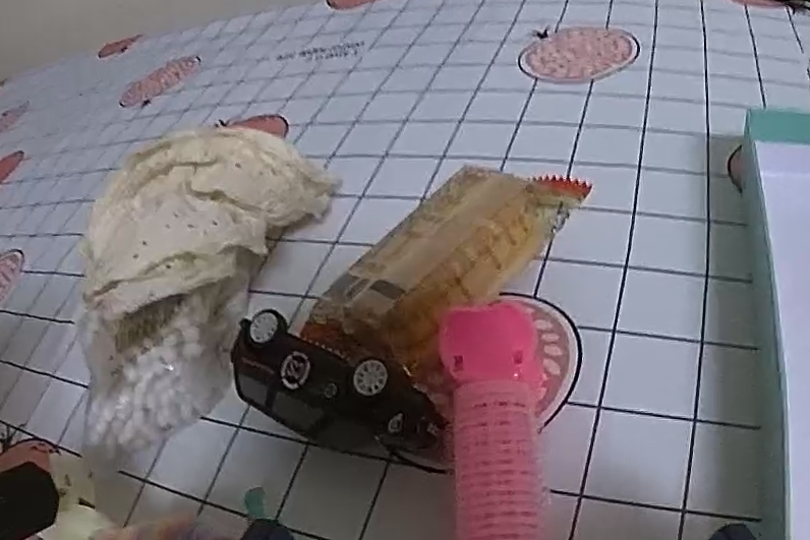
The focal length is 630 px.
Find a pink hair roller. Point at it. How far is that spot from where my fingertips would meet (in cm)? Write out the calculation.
Where the fingertips would meet: pixel (499, 530), depth ~ 12.9 cm
Pink hair roller: pixel (499, 504), depth ~ 14.7 cm
Forward = object depth - fingertip depth = 14.7 - 12.9 = 1.8 cm
Right of the fingertips ~ 0.0 cm
Down from the fingertips ~ -0.2 cm
Straight-line distance = sqrt(forward**2 + right**2 + down**2) = sqrt(1.8**2 + 0.0**2 + (-0.2)**2) = 1.8 cm
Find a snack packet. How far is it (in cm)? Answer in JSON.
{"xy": [441, 260], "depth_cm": 19.0}
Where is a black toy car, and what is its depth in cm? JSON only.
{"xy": [329, 390], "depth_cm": 16.6}
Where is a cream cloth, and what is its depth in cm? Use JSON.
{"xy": [197, 220], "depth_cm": 18.0}
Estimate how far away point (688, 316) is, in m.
0.200
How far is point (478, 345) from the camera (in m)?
0.169
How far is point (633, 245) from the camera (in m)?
0.222
